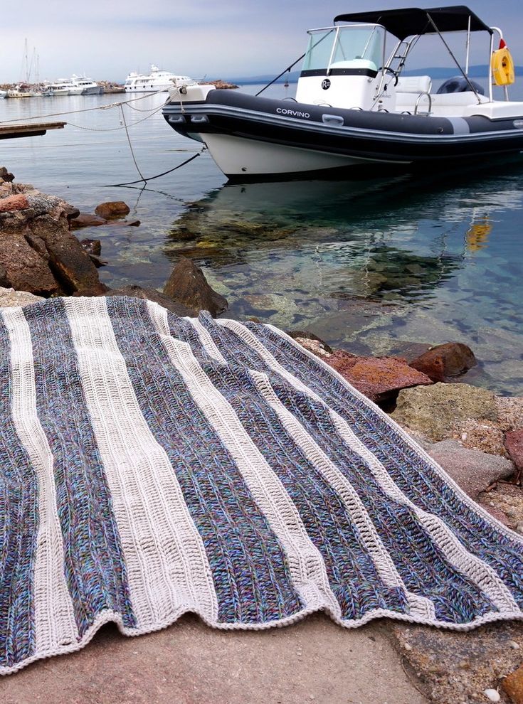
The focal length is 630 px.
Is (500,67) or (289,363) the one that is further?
(500,67)

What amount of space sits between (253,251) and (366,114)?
13.5 feet

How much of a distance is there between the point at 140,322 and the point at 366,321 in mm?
2448

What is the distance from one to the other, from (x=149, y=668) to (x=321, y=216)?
7893 mm

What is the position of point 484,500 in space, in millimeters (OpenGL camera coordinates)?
(716, -476, -2016)

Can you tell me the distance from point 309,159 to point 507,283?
525cm

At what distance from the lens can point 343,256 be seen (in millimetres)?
6758

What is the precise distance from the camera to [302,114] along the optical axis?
9297 mm

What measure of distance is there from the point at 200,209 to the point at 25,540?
27.1 feet

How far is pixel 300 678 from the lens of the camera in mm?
1282

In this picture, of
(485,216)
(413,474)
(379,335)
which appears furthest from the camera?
(485,216)

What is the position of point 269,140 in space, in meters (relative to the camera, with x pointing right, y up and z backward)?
(0.12, 3.24, -9.62)

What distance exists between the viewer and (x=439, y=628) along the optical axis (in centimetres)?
142

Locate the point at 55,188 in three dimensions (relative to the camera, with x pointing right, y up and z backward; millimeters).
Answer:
(-3678, 2911, -11203)

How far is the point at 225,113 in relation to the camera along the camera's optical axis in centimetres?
924

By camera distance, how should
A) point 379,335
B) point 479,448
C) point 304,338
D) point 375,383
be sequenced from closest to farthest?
point 479,448 < point 375,383 < point 304,338 < point 379,335

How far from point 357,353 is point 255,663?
3192 mm

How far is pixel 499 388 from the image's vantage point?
3875 mm

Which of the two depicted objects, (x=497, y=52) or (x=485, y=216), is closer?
(x=485, y=216)

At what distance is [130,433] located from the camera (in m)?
2.07

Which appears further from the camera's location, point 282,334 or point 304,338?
point 304,338

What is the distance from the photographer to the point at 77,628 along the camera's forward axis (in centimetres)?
133

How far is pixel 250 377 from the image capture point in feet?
7.72
